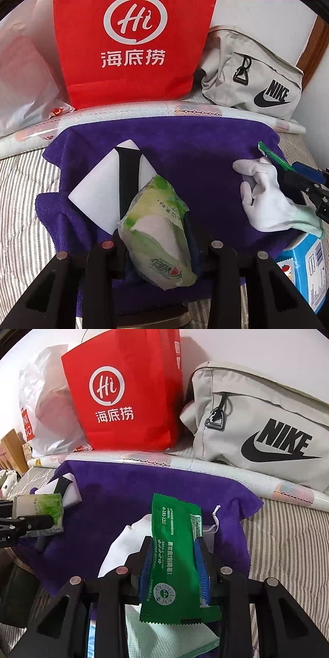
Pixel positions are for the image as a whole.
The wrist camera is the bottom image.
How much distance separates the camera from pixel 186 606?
7.7 cm

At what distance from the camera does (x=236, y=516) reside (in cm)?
16.3

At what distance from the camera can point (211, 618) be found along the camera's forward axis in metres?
0.070

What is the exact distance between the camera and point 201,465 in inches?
8.79

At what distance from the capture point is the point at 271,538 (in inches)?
6.76

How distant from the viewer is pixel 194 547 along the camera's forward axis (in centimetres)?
11.1

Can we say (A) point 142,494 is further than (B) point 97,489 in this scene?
No

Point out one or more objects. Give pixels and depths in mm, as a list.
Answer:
- striped mattress (298, 557): 143 mm
- dark green sachet (175, 544): 113 mm
- grey Nike bag (267, 430): 176 mm

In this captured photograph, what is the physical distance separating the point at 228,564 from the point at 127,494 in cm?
17.9

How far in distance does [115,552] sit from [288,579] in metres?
0.212

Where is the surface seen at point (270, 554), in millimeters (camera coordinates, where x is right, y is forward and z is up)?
(137, 157, -79)

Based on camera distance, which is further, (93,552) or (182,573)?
(93,552)

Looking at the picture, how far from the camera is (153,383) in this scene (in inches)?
8.31

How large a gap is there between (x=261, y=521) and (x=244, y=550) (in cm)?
8.6

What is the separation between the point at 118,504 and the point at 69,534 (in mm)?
94

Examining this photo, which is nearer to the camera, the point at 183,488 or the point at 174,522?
the point at 174,522

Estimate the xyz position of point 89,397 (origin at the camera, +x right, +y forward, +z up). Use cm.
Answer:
(-16.0, 25.3, 20.2)

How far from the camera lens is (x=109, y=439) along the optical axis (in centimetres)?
32.7
